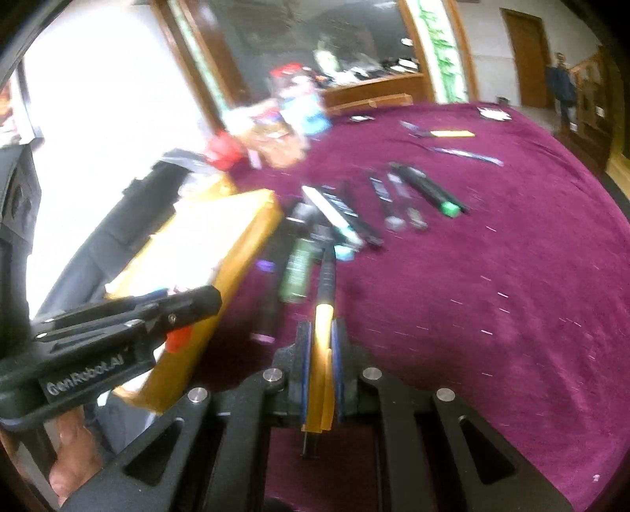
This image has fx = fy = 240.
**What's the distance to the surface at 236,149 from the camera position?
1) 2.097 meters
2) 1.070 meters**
2

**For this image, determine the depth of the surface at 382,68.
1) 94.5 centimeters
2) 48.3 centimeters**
1

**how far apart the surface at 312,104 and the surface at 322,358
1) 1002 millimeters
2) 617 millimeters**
2

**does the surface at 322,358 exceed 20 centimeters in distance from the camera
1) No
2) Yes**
1

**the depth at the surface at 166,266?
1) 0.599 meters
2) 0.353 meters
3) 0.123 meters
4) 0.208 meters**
2

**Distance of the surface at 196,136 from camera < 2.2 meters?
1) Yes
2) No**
1

